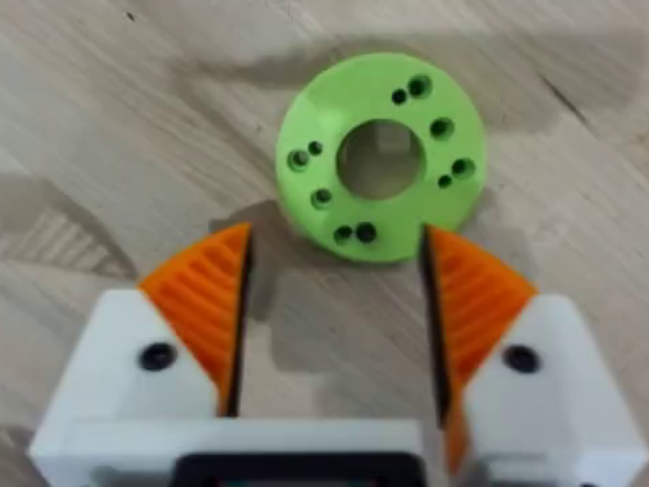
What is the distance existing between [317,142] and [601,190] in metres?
0.133

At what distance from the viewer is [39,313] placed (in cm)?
25.3

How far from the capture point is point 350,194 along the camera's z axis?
0.725 ft

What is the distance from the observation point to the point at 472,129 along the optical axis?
20.4 cm

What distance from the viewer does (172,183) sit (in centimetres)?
23.4

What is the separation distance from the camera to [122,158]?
23.2cm

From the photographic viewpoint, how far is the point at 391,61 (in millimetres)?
199

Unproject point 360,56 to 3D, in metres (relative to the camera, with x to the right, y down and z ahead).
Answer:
(0.016, -0.083, 0.217)

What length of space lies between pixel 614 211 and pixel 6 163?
0.287 m

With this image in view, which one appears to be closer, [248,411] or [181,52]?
[181,52]

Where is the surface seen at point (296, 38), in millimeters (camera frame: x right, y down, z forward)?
(-12, -90, 217)

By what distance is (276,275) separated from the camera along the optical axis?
0.795 ft

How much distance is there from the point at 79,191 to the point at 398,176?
0.495 feet

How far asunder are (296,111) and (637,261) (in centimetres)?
17.5

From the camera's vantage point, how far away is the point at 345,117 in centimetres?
20.4

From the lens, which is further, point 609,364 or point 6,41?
point 609,364

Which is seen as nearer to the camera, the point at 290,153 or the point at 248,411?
the point at 290,153
